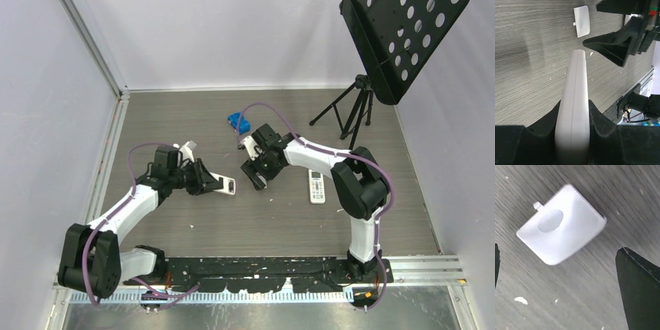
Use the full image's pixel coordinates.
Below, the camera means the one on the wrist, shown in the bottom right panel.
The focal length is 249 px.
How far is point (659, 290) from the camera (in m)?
0.083
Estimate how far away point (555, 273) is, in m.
0.175
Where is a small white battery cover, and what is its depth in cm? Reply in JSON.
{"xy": [561, 232], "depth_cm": 15.6}
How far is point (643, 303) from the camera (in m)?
0.098
